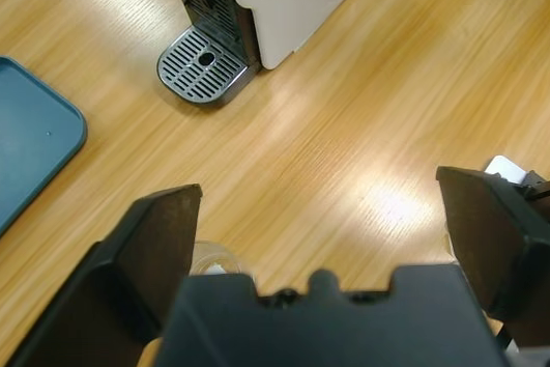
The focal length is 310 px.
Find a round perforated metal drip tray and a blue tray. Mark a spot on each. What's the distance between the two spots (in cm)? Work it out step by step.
Round perforated metal drip tray: pixel (198, 68), depth ≈ 34.5 cm
Blue tray: pixel (30, 131), depth ≈ 34.0 cm
Offset in the image plane ≈ 20.2 cm
Depth offset = 34.5 - 34.0 = 0.5 cm
Straight-line distance = √(offset in the image plane² + depth offset²) = √(20.2² + 0.5²) = 20.2 cm
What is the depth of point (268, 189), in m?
0.348
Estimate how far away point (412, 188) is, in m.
0.359
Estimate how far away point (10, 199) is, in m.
0.324
